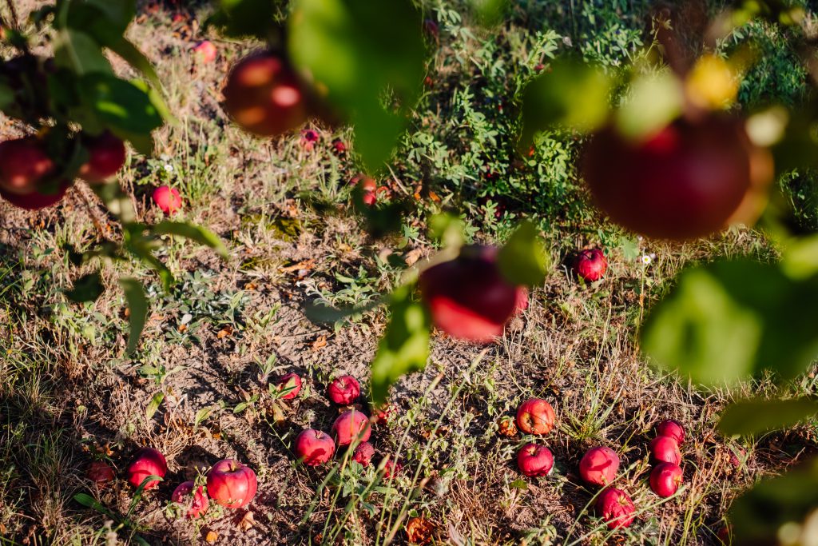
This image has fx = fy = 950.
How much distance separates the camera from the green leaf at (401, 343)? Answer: Approx. 0.528 meters
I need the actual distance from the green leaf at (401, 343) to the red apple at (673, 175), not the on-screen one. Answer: Approx. 0.178 meters
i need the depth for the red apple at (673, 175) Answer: Approx. 0.429 meters
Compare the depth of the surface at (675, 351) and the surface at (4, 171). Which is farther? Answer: The surface at (4, 171)
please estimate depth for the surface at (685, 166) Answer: Approx. 0.425 meters
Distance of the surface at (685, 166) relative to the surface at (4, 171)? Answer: Approx. 0.420 meters
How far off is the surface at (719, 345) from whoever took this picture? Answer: Approx. 0.395 meters
